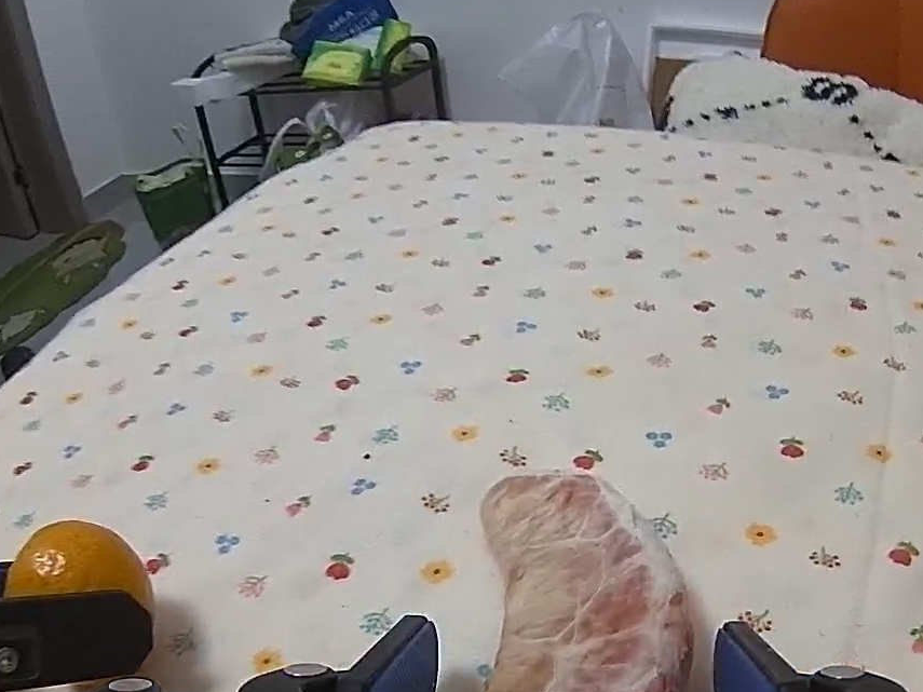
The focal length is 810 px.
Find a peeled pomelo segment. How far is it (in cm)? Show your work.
Position in the image: (580, 664)
Endpoints: (496, 649), (693, 655)
Apparent span = √((693 − 496)² + (655 − 649)²) = 197 px
Real span ≈ 3.5 cm
Depth = focal length × real span / apparent span = 810 × 3.5 / 197 = 14.4 cm
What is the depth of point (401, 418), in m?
0.240
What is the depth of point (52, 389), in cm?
26.9
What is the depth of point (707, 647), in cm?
17.1
